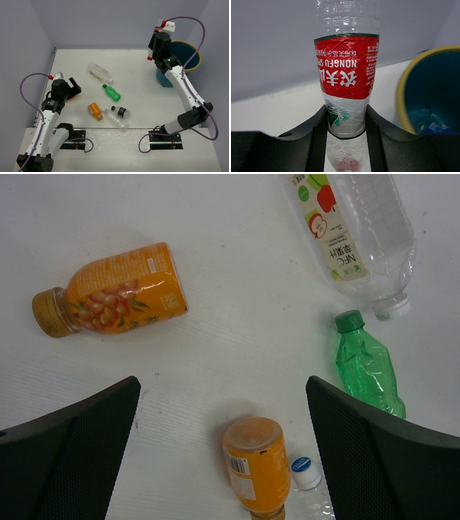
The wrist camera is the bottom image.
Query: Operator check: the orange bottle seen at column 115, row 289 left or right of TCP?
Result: left
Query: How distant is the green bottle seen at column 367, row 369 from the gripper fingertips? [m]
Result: 0.241
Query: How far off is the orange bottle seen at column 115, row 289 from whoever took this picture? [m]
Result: 0.208
